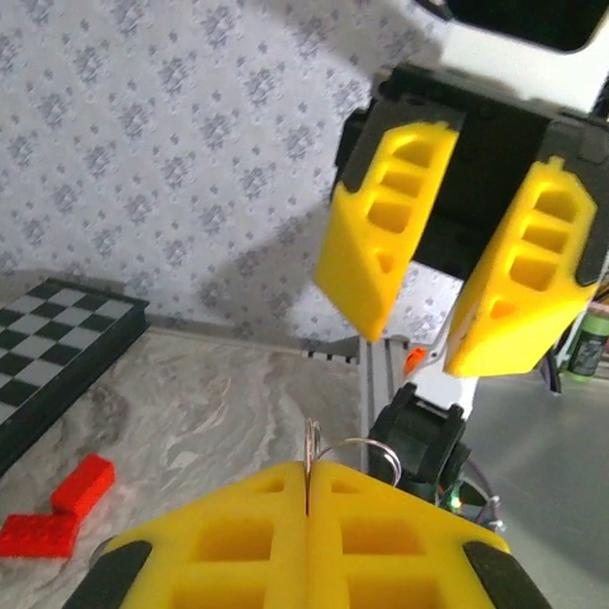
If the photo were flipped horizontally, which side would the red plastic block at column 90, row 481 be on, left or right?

right

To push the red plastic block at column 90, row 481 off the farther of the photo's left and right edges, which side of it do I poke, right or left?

left

